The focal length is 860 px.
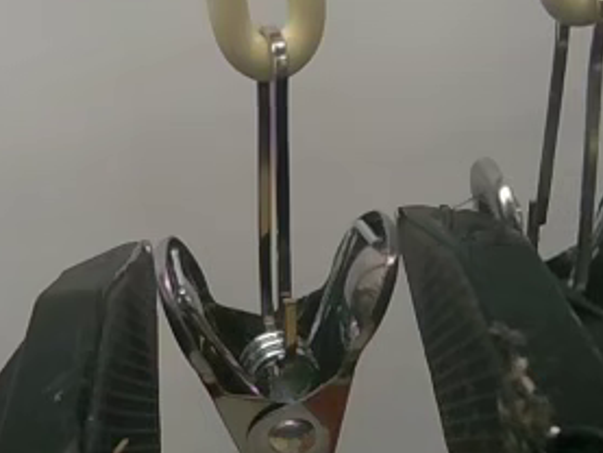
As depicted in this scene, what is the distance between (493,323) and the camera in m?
0.076

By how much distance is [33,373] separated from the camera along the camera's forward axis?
7.5 centimetres

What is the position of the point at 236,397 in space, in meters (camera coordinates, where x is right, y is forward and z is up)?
(-0.010, 0.130, -0.026)

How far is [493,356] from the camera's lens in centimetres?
7.4

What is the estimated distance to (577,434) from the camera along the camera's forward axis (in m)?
0.067

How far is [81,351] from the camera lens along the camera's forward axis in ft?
0.250

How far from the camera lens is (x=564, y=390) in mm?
70

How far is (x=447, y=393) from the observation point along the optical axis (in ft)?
0.293

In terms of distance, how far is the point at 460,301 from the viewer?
0.084m

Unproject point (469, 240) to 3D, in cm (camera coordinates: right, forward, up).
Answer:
(1.7, 9.0, -0.1)

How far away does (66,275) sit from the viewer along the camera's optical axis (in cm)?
9.6
